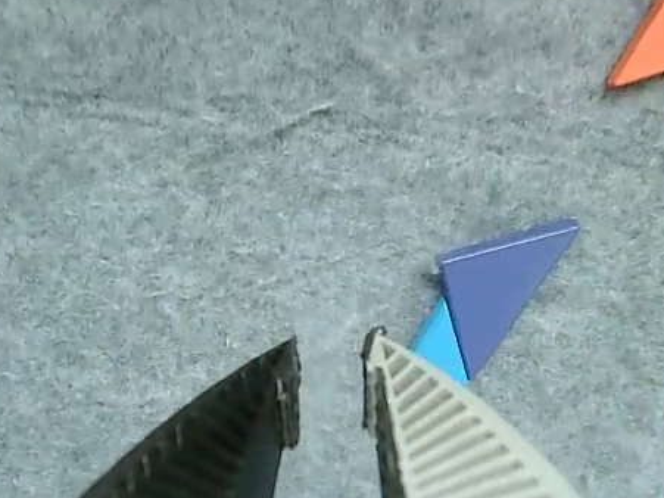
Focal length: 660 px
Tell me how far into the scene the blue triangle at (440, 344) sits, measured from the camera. I'd say 229 mm.
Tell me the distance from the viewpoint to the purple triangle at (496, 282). It's 221 mm away.
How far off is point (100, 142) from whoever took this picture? Somewhere near 222 mm.
